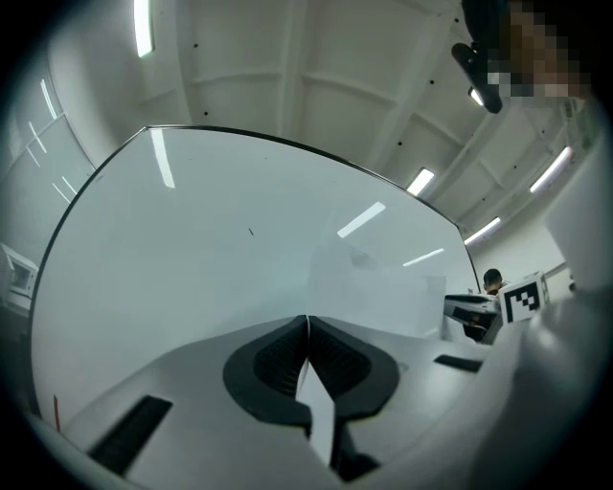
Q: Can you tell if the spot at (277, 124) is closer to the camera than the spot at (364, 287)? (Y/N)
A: N
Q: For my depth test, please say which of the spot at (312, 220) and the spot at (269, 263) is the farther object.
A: The spot at (312, 220)
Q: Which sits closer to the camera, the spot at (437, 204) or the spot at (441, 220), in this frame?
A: The spot at (441, 220)
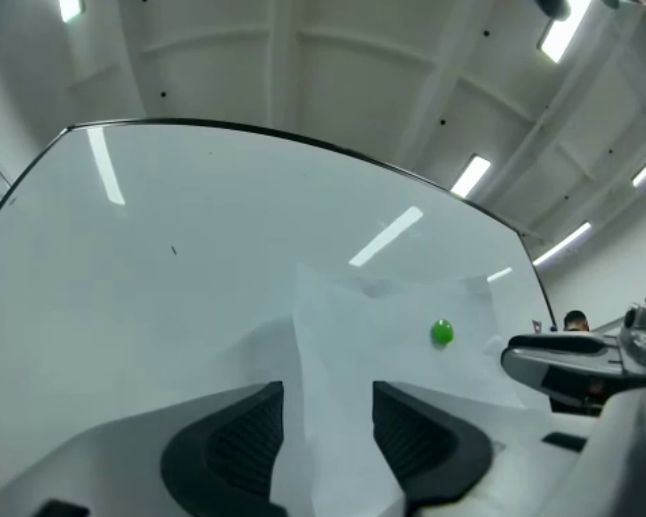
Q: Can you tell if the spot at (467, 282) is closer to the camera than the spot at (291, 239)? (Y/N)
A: N
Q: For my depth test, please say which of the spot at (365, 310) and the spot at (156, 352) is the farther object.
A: The spot at (365, 310)
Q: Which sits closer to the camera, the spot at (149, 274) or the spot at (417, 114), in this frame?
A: The spot at (149, 274)
